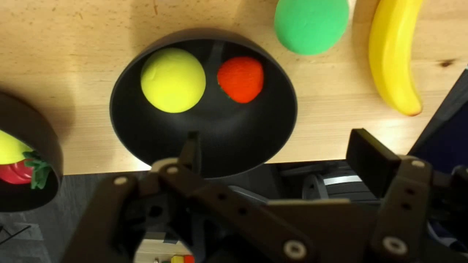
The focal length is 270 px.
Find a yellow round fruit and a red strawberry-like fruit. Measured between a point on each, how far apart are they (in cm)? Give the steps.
Yellow round fruit: pixel (173, 80), depth ≈ 22.9 cm
Red strawberry-like fruit: pixel (240, 79), depth ≈ 25.2 cm
Offset in the image plane ≈ 5.8 cm
Depth offset = 25.2 − 22.9 = 2.3 cm
Distance = √(offset in the image plane² + depth offset²) = √(5.8² + 2.3²) = 6.2 cm
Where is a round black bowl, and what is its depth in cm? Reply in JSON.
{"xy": [238, 141], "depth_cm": 31.8}
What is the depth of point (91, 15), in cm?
24.3
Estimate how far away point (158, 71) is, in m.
0.23
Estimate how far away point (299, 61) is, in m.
0.28
